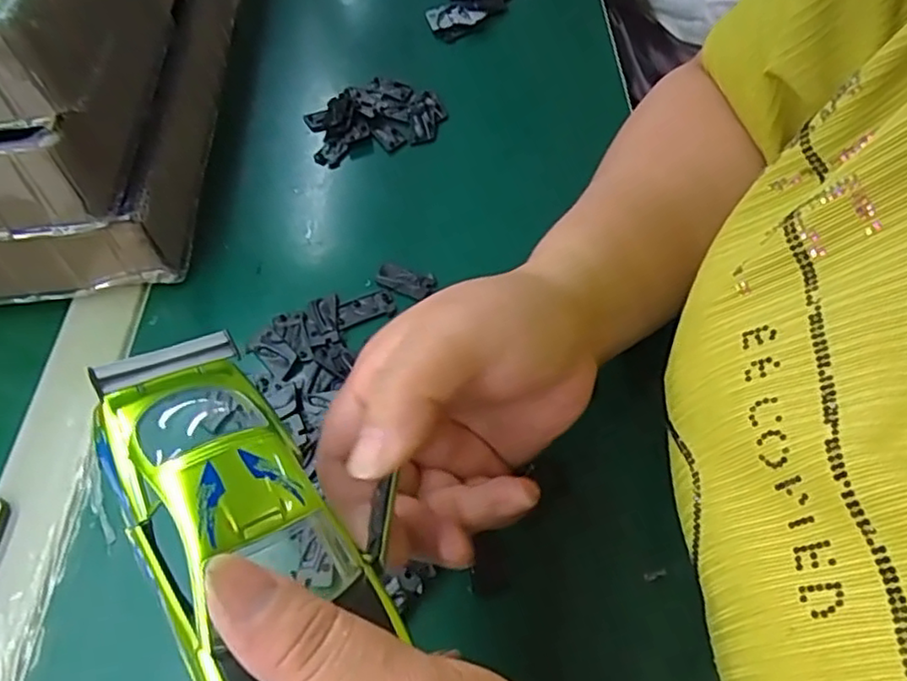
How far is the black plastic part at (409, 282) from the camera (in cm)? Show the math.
Endpoints: (376, 274), (435, 291)
Physical size ≈ 3.4 cm
Apparent size = √((435 - 376)² + (291 - 274)²) = 61 px
Focal length ≈ 660 px
Distance = focal length · physical size / apparent size = 660 · 3.4 / 61 = 36.8 cm
